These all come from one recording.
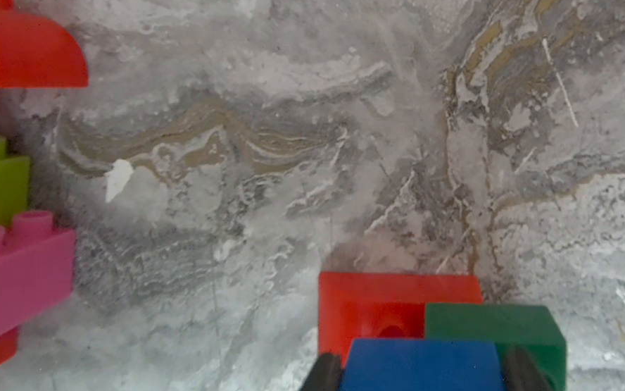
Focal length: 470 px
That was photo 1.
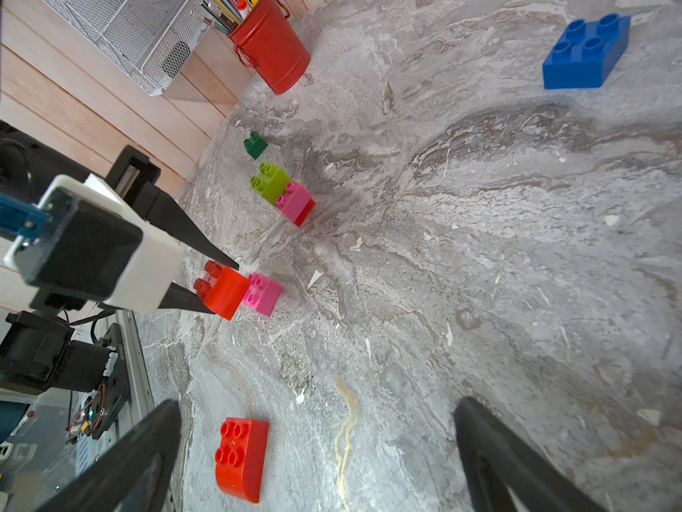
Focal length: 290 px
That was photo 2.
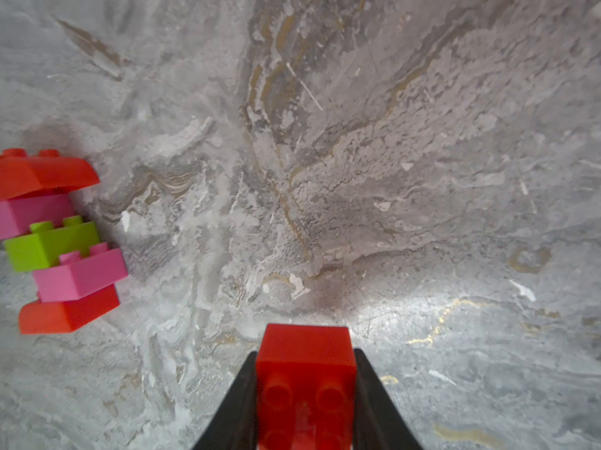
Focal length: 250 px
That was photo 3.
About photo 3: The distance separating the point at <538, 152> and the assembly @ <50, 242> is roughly 25.1 cm.
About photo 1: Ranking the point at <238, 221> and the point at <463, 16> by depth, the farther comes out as the point at <238, 221>.
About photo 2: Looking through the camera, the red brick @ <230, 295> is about 20.6 cm away.
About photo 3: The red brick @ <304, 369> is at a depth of 7.7 cm.
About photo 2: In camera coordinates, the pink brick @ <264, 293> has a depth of 27.5 cm.
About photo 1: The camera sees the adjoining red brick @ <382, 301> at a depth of 13.2 cm.
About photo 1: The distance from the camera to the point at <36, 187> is 17.1 cm.
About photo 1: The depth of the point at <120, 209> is 16.6 cm.
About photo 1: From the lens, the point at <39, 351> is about 18.1 cm away.
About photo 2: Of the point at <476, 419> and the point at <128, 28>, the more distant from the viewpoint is the point at <128, 28>.
